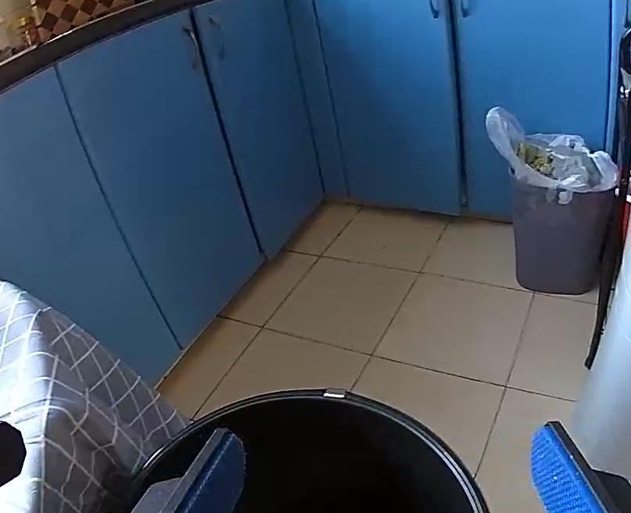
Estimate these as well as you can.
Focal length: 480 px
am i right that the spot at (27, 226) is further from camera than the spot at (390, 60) No.
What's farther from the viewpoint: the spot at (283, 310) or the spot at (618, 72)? The spot at (283, 310).
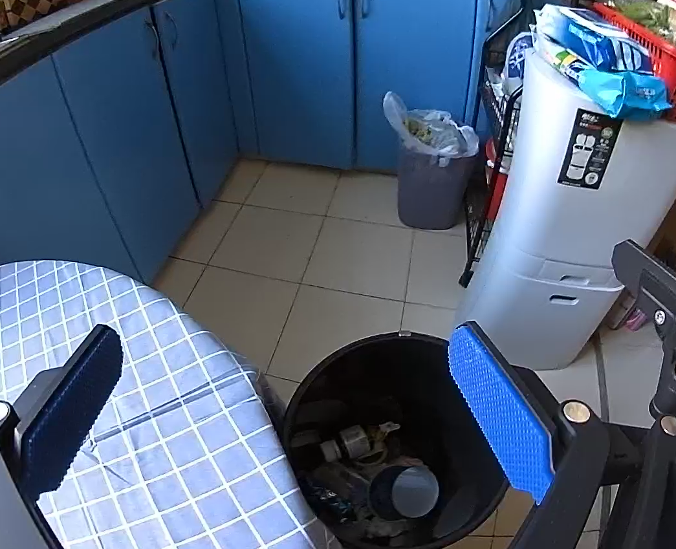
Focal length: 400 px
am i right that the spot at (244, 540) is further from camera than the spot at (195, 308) No.
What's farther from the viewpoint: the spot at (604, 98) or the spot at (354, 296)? The spot at (354, 296).
